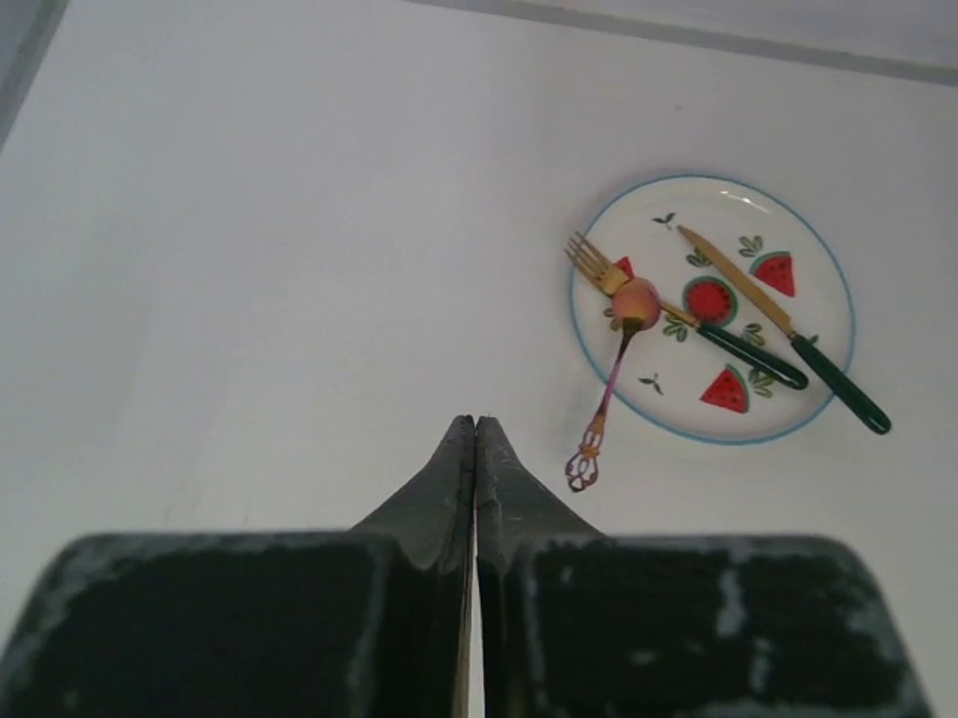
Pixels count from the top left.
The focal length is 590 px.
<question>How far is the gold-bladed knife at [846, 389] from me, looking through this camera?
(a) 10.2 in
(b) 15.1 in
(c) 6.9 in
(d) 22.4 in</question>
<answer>b</answer>
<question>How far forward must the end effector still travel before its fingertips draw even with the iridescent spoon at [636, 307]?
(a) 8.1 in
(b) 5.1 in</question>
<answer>a</answer>
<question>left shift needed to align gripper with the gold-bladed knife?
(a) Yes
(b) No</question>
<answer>b</answer>
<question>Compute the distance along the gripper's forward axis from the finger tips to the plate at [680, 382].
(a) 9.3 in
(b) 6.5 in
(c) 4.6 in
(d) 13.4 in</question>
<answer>b</answer>
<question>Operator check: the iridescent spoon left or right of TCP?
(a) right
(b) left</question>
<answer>a</answer>
